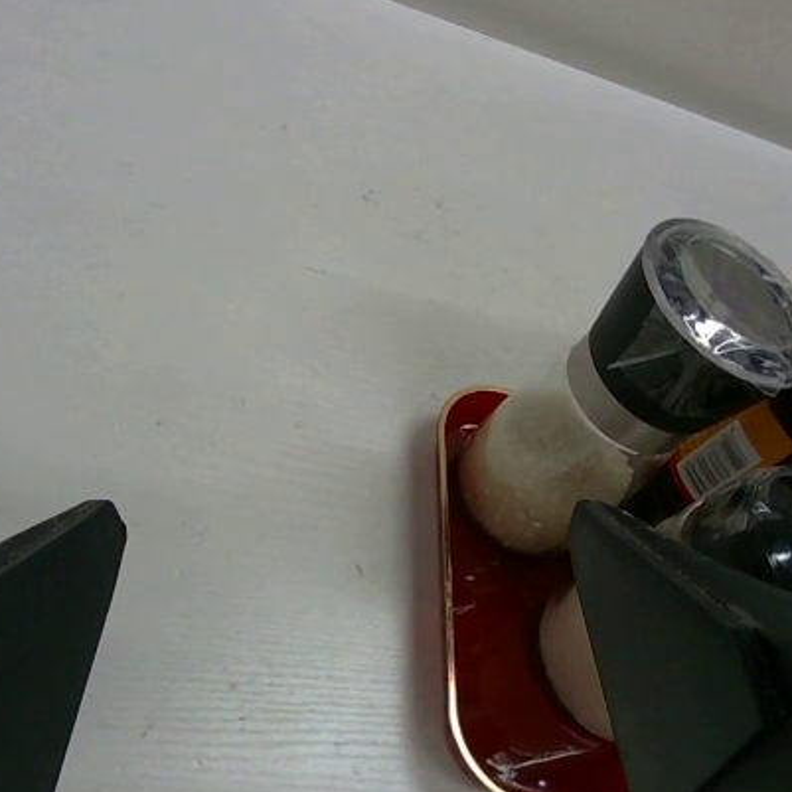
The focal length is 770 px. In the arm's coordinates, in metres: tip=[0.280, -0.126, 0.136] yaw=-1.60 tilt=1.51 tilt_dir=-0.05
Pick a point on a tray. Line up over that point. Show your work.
Tray: pixel (514, 739)
Spot straight below the gripper: (207, 702)
Gap right in the image ≈ 0.108 m
Gap up in the image ≈ -0.003 m
Image right, in the arm's axes = (cos(yaw), sin(yaw)) = (cos(-1.60), sin(-1.60)) = (-0.029, -1.000)
Image up, in the arm's axes = (-sin(yaw), cos(yaw)) = (1.000, -0.029)
Move = gap right × image right + gap up × image up = 0.108 × (-0.029, -1.000) + (-0.003) × (1.000, -0.029) = (-0.006, -0.108) m
New position = tip + move = (0.280, -0.126) + (-0.006, -0.108) = (0.274, -0.234) m
Length of the move = √((-0.006)² + (-0.108)²) = 0.108 m
Lined up before moving (within 0.02 m)? 0.108 ≥ 0.02, so no
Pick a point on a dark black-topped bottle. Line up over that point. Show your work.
Dark black-topped bottle: pixel (783, 526)
Spot straight below the gripper: (207, 702)
Gap right in the image ≈ 0.130 m
Gap up in the image ≈ 0.029 m
Image right, in the arm's axes = (cos(yaw), sin(yaw)) = (cos(-1.60), sin(-1.60)) = (-0.029, -1.000)
Image up, in the arm's axes = (-sin(yaw), cos(yaw)) = (1.000, -0.029)
Move = gap right × image right + gap up × image up = 0.130 × (-0.029, -1.000) + 0.029 × (1.000, -0.029) = (0.025, -0.131) m
New position = tip + move = (0.280, -0.126) + (0.025, -0.131) = (0.305, -0.257) m
Length of the move = √(0.025² + (-0.131)²) = 0.133 m
Lined up before moving (within 0.02 m)? 0.133 ≥ 0.02, so no
